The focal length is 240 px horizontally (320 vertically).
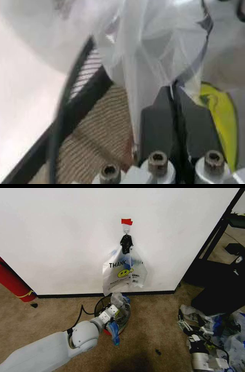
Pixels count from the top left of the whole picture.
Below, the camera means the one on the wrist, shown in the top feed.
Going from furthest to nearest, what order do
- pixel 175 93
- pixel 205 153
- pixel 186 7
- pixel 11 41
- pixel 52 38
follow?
1. pixel 11 41
2. pixel 52 38
3. pixel 186 7
4. pixel 175 93
5. pixel 205 153

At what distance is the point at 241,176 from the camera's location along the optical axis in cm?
7.3

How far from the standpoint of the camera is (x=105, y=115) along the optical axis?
0.51 meters

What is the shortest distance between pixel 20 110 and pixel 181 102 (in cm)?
37.5

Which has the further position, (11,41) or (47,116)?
(47,116)

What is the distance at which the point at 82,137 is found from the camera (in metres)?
0.52

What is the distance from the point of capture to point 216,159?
91 mm

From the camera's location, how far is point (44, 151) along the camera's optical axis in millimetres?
511

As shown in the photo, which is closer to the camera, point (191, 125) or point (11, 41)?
point (191, 125)

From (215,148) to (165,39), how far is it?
0.08 meters

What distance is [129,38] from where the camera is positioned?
16.1 cm

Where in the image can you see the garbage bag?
(159, 33)

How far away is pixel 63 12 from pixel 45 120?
0.863 ft

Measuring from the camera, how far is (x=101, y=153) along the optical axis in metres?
0.49

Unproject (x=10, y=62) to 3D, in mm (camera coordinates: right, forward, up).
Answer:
(-168, 382, 34)

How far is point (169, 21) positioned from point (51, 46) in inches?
4.92

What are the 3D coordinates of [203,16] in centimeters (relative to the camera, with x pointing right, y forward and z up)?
(5.8, 16.3, 4.0)

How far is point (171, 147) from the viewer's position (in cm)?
10.0
